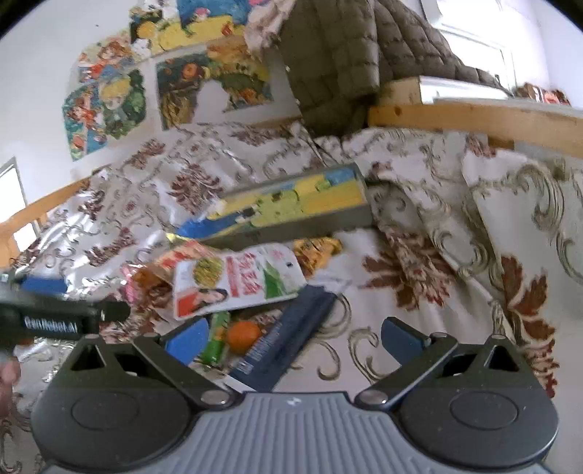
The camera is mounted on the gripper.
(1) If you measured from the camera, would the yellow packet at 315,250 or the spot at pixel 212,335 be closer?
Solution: the spot at pixel 212,335
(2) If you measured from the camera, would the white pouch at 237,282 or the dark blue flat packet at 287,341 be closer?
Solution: the dark blue flat packet
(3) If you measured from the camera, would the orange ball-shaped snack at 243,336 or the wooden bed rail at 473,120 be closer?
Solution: the orange ball-shaped snack
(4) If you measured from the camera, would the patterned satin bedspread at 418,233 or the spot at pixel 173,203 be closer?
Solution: the patterned satin bedspread at 418,233
